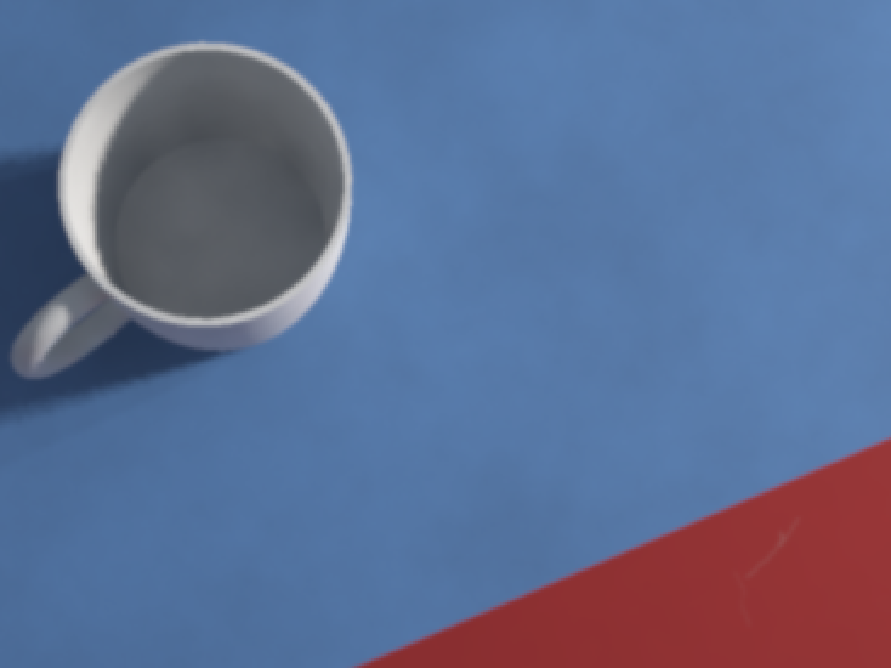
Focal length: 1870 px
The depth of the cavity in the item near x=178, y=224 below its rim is 7.5 cm.
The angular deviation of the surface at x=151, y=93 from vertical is 3 deg.
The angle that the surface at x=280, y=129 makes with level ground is 83 deg.
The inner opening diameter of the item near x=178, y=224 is 8.4 cm.
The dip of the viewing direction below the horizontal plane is 79 deg.
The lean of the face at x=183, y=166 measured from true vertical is 90 deg.
